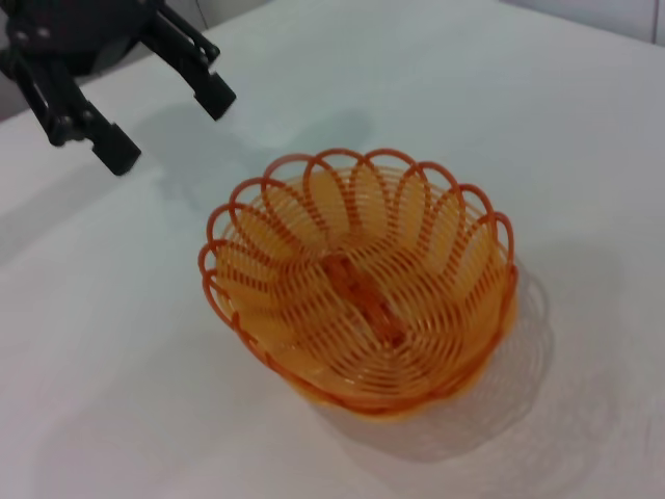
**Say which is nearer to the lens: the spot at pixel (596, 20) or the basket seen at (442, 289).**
the basket seen at (442, 289)

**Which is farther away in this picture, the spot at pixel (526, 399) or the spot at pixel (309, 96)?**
the spot at pixel (309, 96)

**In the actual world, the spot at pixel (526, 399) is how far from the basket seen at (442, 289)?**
about 64 millimeters

